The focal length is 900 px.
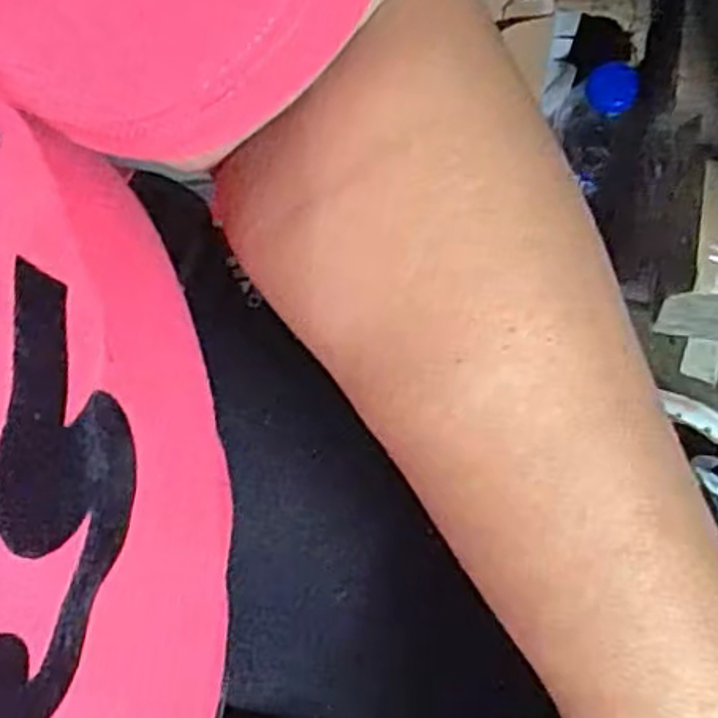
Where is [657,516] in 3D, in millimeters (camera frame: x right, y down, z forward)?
(64, 34, 197)

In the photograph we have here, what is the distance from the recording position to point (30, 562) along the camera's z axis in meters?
0.15

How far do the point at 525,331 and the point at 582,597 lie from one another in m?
0.06

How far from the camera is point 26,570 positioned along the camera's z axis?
14.7cm

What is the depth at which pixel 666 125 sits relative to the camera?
57.4cm

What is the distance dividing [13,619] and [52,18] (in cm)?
11.4

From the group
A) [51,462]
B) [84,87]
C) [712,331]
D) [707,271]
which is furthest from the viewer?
[712,331]

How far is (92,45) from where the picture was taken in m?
0.18

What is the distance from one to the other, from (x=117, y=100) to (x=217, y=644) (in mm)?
155

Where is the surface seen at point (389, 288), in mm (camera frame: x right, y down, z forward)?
(7, -16, 201)

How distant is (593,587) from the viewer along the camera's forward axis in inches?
7.72

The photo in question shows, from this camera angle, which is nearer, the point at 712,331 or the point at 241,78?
the point at 241,78

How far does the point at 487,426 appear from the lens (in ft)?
0.65

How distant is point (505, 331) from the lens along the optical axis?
19.6 centimetres

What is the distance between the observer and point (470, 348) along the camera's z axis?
0.20 metres

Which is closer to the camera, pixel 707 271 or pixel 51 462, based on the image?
pixel 51 462

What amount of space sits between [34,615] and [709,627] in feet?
0.45

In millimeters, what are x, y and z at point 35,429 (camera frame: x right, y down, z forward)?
(-53, 11, 146)

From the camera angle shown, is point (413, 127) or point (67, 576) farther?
point (413, 127)

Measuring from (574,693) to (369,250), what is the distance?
0.11 meters

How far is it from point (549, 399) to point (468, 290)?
29mm

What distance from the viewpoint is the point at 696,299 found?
0.56m

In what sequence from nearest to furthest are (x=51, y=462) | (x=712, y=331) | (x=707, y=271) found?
1. (x=51, y=462)
2. (x=707, y=271)
3. (x=712, y=331)
